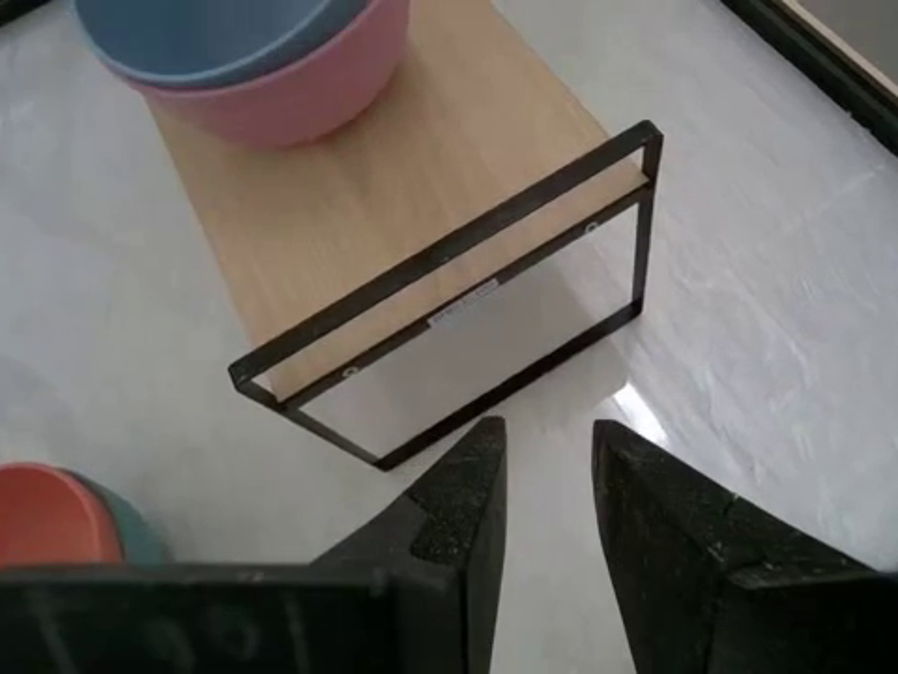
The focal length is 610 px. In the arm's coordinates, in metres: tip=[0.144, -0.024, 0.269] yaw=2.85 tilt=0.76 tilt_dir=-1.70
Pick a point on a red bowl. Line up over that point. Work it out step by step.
Red bowl: pixel (21, 517)
Where the gripper would land: (589, 537)
Error right in the picture ≈ -0.322 m
Error up in the picture ≈ 0.008 m
Picture right, in the arm's axes = (cos(yaw), sin(yaw)) = (cos(2.85), sin(2.85)) = (-0.958, 0.287)
Picture up, in the arm's axes = (-sin(yaw), cos(yaw)) = (-0.287, -0.958)
Move = error right × picture right + error up × picture up = -0.322 × (-0.958, 0.287) + 0.008 × (-0.287, -0.958) = (0.306, -0.100) m
Target = tip + move = (0.144, -0.024) + (0.306, -0.100) = (0.450, -0.124) m
Distance to move = √(0.306² + (-0.100)²) = 0.322 m
Lined up before moving (within 0.02 m)? 0.322 ≥ 0.02, so no
